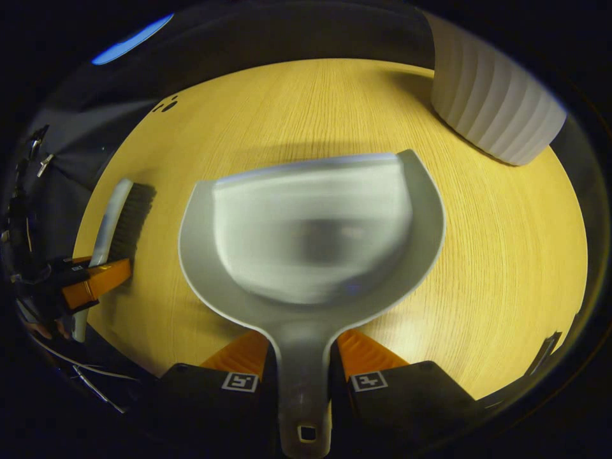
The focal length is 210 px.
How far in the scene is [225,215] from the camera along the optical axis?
0.622 ft

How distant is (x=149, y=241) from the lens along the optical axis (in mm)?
182

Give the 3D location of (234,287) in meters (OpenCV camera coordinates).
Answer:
(-0.060, 0.055, 0.155)

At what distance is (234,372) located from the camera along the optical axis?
0.213 feet

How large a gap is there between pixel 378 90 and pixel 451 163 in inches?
6.65

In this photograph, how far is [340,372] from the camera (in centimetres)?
7.3

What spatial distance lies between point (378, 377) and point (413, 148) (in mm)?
220

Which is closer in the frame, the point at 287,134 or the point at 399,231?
the point at 399,231

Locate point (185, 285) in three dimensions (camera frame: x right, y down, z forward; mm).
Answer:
(-116, 61, 165)

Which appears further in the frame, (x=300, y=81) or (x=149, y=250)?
(x=300, y=81)

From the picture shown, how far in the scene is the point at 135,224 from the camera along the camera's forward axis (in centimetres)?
18.9

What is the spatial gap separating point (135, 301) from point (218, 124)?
11.11 inches

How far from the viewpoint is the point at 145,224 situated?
19.0 centimetres

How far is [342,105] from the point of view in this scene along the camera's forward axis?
0.214 m

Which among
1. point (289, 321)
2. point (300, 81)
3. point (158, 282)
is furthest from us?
point (300, 81)

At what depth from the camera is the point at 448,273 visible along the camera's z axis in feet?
0.441

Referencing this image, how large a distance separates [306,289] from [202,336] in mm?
116
